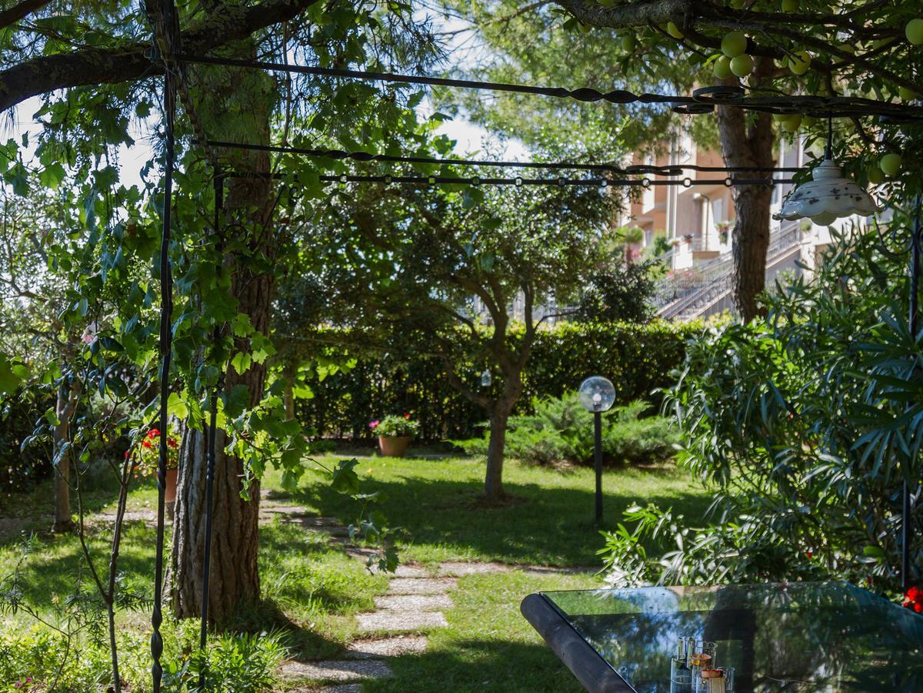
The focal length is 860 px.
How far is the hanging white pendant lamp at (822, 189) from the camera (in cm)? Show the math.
Edge pixels: (780, 210), (877, 210)
Real size ~ 31.2 cm
Size in the image = 877 - 780 = 97 px
Depth = focal length * real size / size in the image = 860 * 31.2 / 97 = 276.6 cm
